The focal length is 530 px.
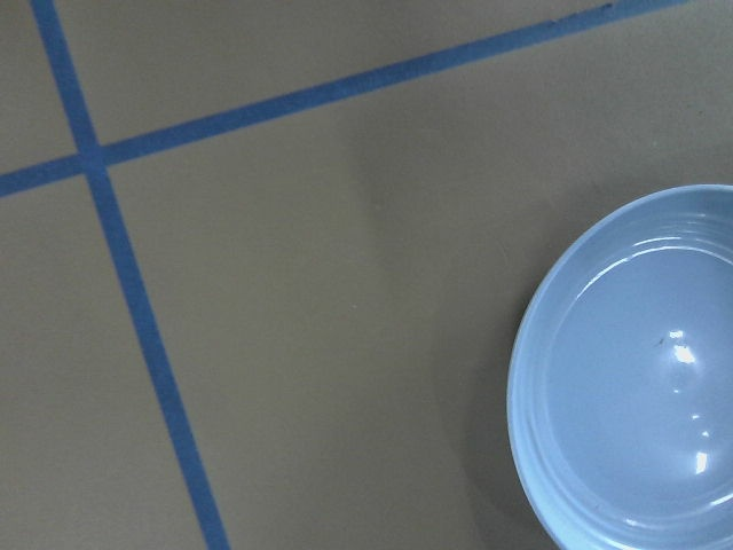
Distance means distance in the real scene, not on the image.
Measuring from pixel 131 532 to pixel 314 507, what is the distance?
0.08m

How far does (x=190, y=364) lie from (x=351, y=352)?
0.242 feet

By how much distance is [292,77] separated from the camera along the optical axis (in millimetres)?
247

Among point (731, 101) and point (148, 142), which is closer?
point (148, 142)

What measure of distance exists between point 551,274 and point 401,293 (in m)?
0.07

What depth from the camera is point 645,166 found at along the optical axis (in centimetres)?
26.9

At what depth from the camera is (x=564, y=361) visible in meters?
0.26

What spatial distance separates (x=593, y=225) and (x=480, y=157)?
67 millimetres

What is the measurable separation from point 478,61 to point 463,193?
0.210ft

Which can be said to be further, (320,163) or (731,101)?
(731,101)

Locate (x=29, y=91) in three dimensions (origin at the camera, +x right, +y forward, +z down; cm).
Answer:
(-14.9, 23.3, -8.2)

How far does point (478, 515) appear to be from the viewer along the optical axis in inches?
10.29

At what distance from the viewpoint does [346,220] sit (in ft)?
0.82

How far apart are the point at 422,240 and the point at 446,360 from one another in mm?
59

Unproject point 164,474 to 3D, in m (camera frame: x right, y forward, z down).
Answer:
(-0.092, 0.243, 0.090)

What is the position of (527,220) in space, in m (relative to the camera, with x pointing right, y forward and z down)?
(0.079, 0.262, -0.028)

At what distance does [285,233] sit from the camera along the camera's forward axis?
24.8cm

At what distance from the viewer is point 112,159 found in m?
0.24

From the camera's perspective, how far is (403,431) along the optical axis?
0.26 m

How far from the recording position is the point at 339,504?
25.3 centimetres

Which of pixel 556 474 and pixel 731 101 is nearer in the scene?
pixel 556 474
